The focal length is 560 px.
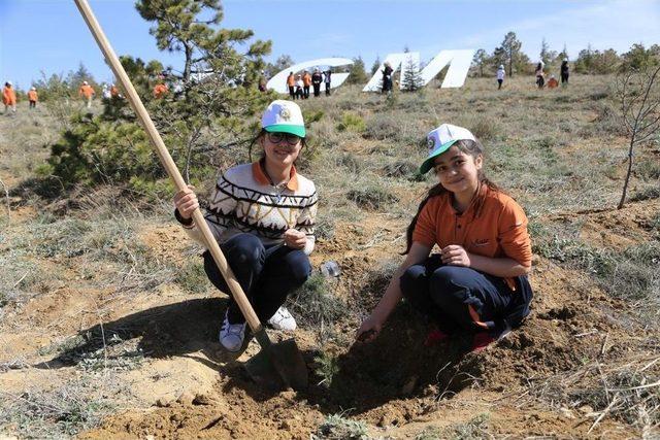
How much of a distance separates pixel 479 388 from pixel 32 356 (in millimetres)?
2320

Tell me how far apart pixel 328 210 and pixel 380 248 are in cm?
132

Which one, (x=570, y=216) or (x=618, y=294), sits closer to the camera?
(x=618, y=294)

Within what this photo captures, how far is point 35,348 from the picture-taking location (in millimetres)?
3082

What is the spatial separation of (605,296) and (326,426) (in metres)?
1.93

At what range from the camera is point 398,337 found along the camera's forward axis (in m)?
3.11

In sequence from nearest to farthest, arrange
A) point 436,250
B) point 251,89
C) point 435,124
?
point 436,250 → point 251,89 → point 435,124

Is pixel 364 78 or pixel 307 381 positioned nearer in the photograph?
pixel 307 381

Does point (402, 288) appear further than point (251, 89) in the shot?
No

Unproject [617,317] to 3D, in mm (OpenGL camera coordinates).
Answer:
(1497, -511, -2895)

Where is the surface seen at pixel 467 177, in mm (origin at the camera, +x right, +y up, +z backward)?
(621, 191, -2504)

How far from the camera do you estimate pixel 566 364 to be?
2570 millimetres

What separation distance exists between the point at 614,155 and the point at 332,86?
22.9 meters

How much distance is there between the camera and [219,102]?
21.3 ft

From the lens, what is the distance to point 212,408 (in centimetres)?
246

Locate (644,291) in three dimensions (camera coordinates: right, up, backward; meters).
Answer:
(1.81, -0.41, -3.21)

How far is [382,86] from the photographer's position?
2450 centimetres

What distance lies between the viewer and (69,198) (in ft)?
21.9

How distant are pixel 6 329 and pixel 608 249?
12.8 ft

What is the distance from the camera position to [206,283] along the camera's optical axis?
3723 mm

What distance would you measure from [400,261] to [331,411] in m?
1.33

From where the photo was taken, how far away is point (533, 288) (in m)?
3.26

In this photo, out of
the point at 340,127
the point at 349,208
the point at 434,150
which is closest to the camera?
the point at 434,150
